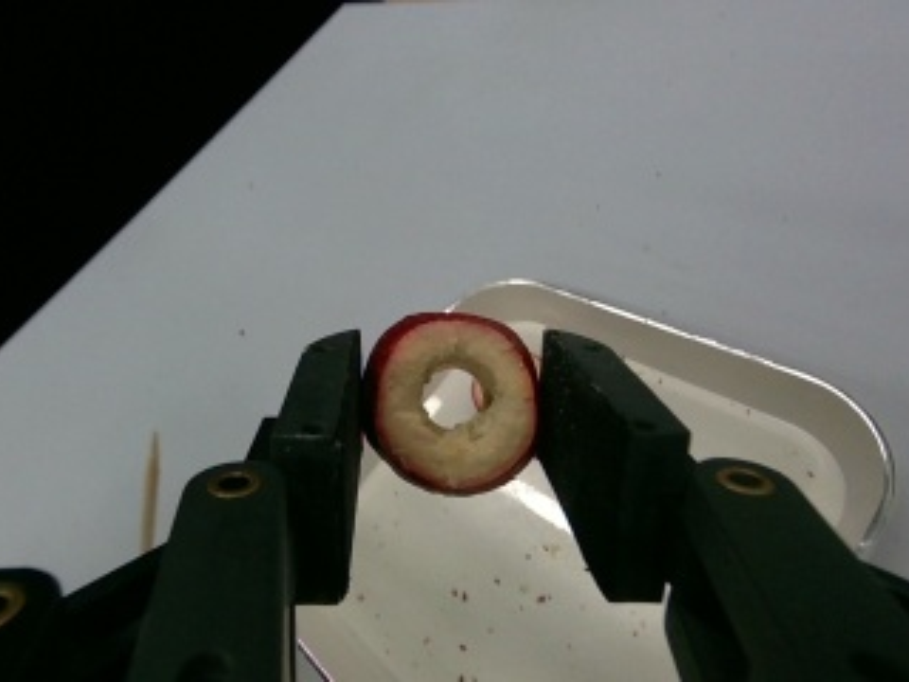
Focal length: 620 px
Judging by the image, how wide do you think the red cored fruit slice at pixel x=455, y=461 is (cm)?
2.2
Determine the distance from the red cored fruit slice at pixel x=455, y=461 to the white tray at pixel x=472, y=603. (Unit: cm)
12.9
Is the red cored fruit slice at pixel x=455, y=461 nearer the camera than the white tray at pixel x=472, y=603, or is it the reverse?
red cored fruit slice
